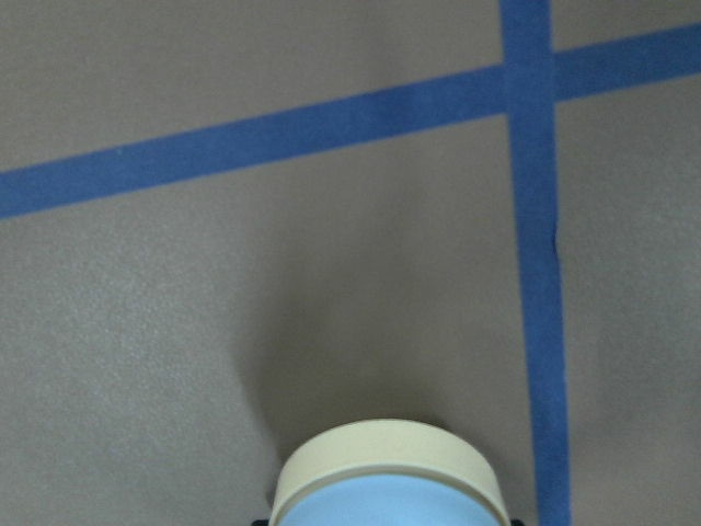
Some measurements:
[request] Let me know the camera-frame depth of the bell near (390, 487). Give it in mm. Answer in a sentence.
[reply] The image puts the bell near (390, 487) at a depth of 114 millimetres.
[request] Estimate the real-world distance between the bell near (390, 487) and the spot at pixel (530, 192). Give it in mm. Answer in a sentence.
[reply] The direct distance between the bell near (390, 487) and the spot at pixel (530, 192) works out to 79 millimetres.
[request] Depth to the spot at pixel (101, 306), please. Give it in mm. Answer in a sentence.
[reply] The spot at pixel (101, 306) is at a depth of 138 millimetres.
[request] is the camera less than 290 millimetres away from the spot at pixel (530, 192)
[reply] yes
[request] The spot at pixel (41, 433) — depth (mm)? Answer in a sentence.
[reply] The range from the camera to the spot at pixel (41, 433) is 155 millimetres.
